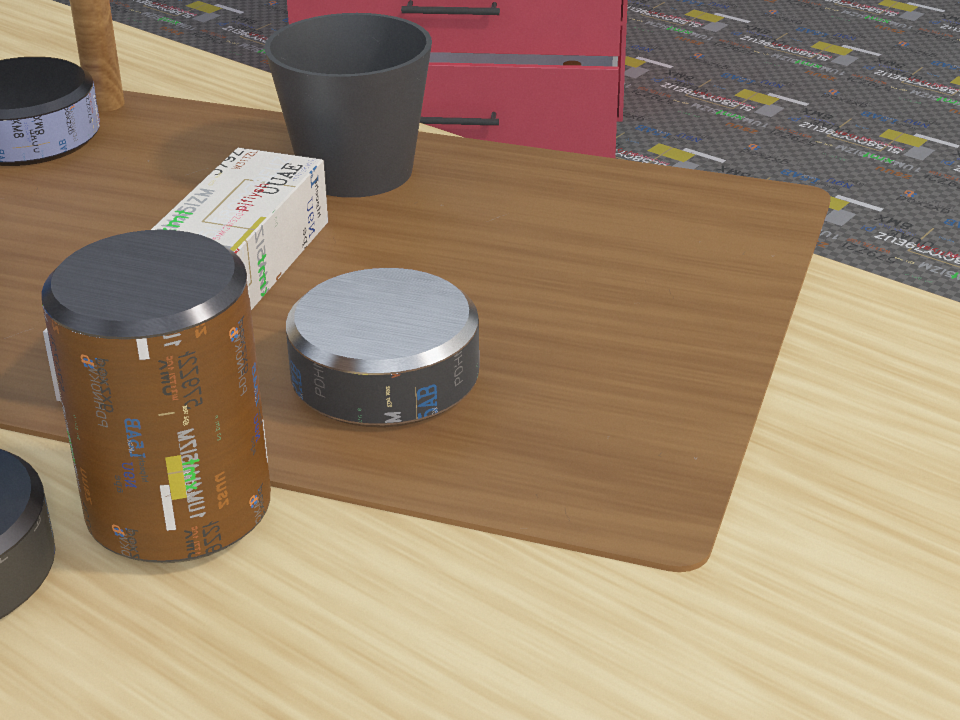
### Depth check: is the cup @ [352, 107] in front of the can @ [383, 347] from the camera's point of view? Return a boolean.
False

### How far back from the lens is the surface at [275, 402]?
Around 69 cm

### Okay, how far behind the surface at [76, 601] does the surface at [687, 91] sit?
Around 213 cm

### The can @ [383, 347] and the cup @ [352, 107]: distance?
Around 20 cm

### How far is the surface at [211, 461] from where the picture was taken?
Around 58 cm

